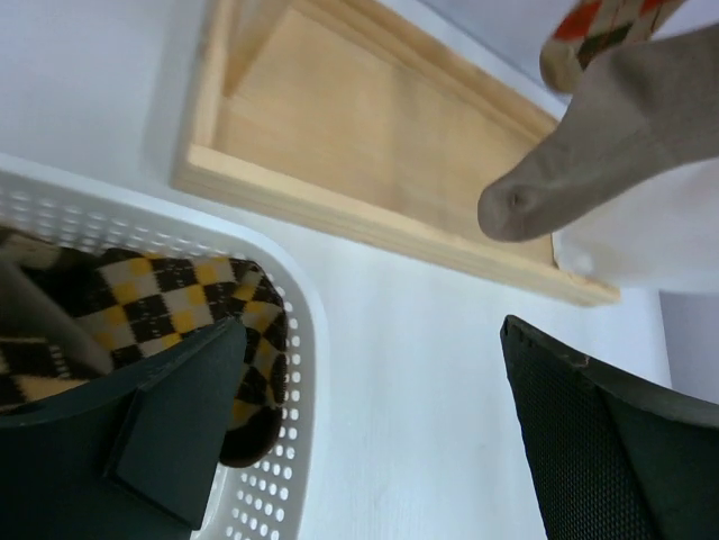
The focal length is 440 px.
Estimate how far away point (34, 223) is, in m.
0.238
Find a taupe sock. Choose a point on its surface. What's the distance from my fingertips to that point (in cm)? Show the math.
Where the fingertips would meet: at (368, 327), depth ≈ 14.9 cm
Taupe sock: at (640, 118), depth ≈ 25.8 cm
Forward = object depth − fingertip depth = 25.8 − 14.9 = 10.9 cm
Right of the fingertips ≈ 16.3 cm
Down from the fingertips ≈ -10.9 cm
Straight-line distance = √(forward² + right² + down²) = √(10.9² + 16.3² + (-10.9)²) = 22.4 cm
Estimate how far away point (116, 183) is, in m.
0.308
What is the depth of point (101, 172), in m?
0.305
